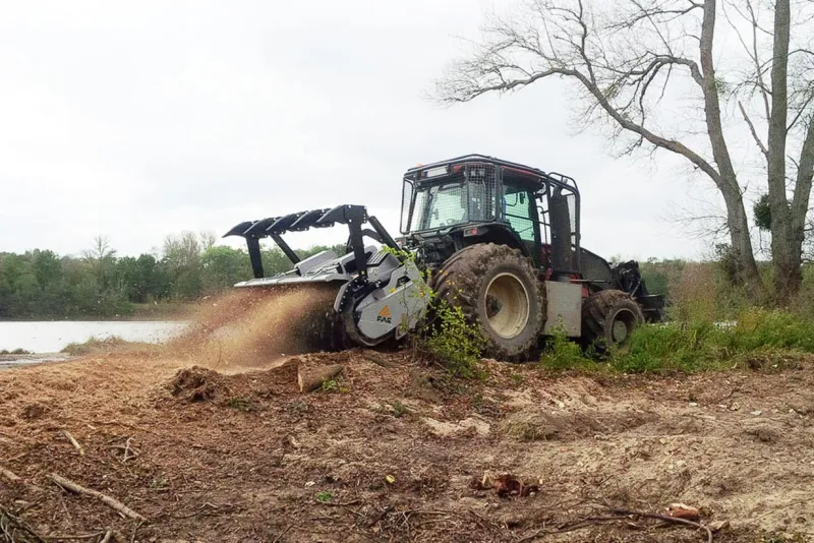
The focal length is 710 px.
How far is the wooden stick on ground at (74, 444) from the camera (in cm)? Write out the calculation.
Endpoints: (64, 430), (84, 455)
True size ≈ 18.9 cm
Apparent size = √((84 - 64)² + (455 - 430)²) = 32 px
Distance = focal length · true size / apparent size = 710 · 18.9 / 32 = 419.3 cm
